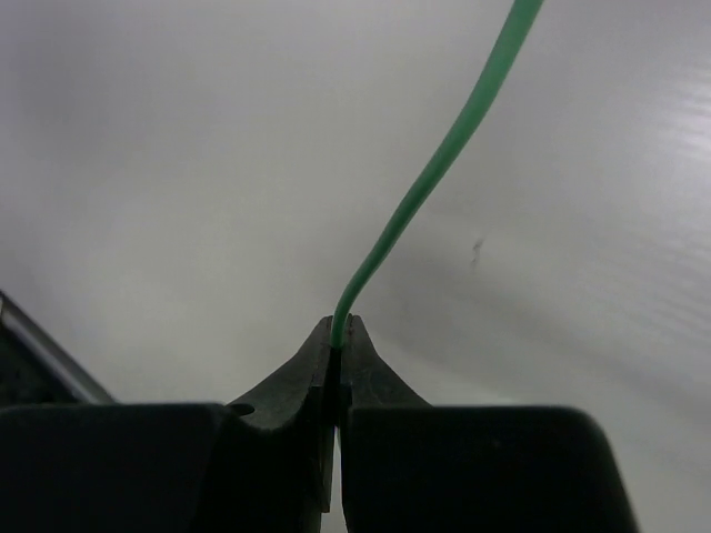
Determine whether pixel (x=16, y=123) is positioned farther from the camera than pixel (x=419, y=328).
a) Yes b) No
a
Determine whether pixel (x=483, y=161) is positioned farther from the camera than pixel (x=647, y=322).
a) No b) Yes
b
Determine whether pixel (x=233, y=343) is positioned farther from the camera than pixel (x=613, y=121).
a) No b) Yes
b
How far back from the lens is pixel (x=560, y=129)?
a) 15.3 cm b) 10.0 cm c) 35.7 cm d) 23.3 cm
a
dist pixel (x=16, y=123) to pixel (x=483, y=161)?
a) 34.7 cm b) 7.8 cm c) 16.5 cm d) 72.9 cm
a
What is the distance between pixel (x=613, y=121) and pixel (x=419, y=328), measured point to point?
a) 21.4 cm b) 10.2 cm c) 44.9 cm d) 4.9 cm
b
